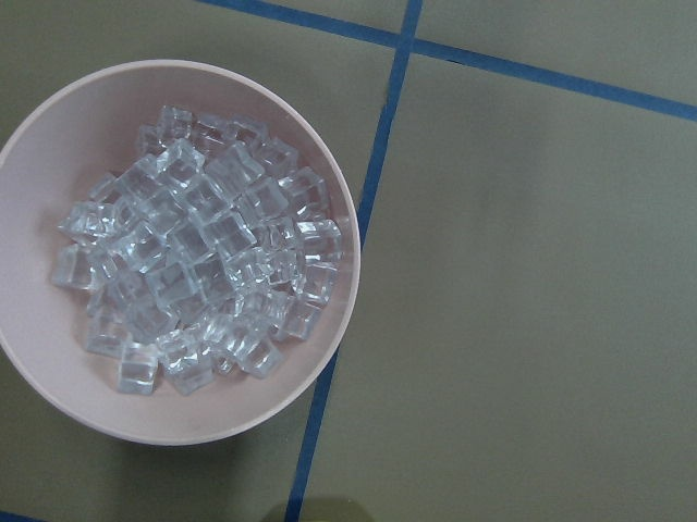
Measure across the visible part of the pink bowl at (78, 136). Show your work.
Physical size ≈ 20.0 cm
Edges: (179, 61), (179, 444)
Apparent size = 444 - 61 = 383 px
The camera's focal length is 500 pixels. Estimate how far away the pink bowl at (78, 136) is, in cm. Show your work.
Distance = focal length · physical size / apparent size = 500 · 20.0 / 383 = 26.1 cm
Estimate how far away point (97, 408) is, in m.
0.277
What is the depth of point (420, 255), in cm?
35.8
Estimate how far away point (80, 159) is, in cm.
30.3
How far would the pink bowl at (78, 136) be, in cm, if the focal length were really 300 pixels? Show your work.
Distance = focal length · physical size / apparent size = 300 · 20.0 / 383 = 15.7 cm
